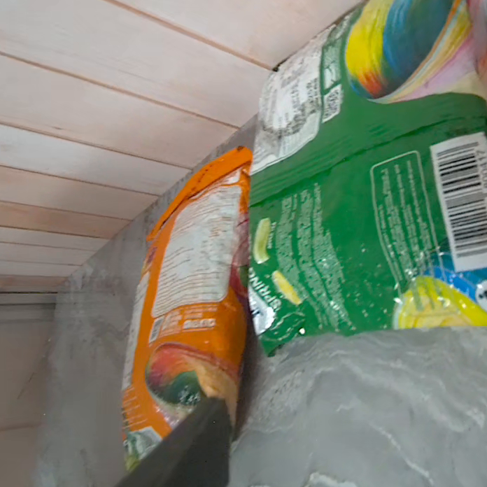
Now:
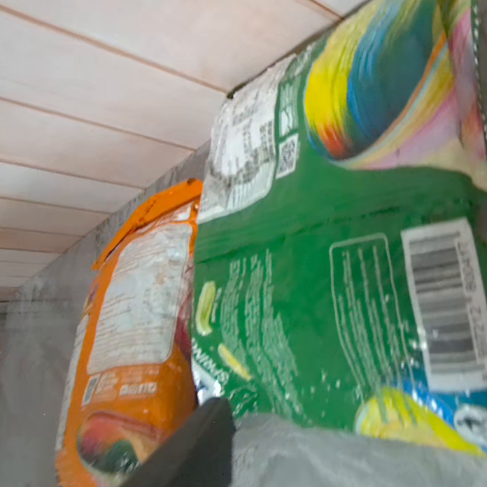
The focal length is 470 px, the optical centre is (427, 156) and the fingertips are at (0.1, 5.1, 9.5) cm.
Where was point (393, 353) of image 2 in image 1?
[425, 246]
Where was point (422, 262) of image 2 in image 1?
[447, 168]
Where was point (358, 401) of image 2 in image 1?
[396, 295]
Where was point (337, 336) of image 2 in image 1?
[378, 239]
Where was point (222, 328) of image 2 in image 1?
[278, 252]
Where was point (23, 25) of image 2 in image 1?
[106, 7]
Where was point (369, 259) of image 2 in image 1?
[404, 172]
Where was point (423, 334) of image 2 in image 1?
[449, 226]
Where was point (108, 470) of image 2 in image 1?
[171, 401]
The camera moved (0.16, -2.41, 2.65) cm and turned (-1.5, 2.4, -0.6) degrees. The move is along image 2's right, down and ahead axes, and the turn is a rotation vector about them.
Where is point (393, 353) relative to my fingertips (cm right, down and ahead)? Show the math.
Match in image 1: (425, 246)
Lens distortion: small
With the camera's turn undone = (425, 246) rotated by (1.5, -2.4, 0.6) degrees = (404, 233)
Shift in y = 233 - 353 = -120 px
Pixels from centre = 233 - 156 = 77 px
Depth = (focal length * move down - pixels from centre * move ahead) / shift = (470 * (-2.41) - 77 * 2.65) / (-120) = (-1132.7 - 204.05) / (-120) = -1336.75 / (-120) = 11.1 cm
Right of the camera ~ -0.8 cm
Down from the camera ~ 4.3 cm
From the fingertips = (right, down, depth) - fingertips = (-0.8, 4.3, 11.1) - (0.1, 5.1, 9.5) = (-0.9, -0.8, 1.6) cm
Would closing now pinch that exact spot? no
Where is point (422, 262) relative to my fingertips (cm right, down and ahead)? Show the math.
Match in image 1: (447, 168)
Lens distortion: small
With the camera's turn undone = (447, 168) rotated by (1.5, -2.4, 0.6) degrees = (427, 156)
Shift in y = 156 - 262 = -106 px
Pixels from centre = 156 - 156 = 0 px
Depth = (focal length * move down - pixels from centre * move ahead) / shift = (470 * (-2.41) - 0 * 2.65) / (-106) = (-1132.7 - 0) / (-106) = -1132.7 / (-106) = 10.7 cm
Right of the camera ~ -0.1 cm
Down from the camera ~ 2.2 cm
From the fingertips = (right, down, depth) - fingertips = (-0.1, 2.2, 10.7) - (0.1, 5.1, 9.5) = (-0.2, -2.9, 1.2) cm
Would closing now pinch that exact spot? no
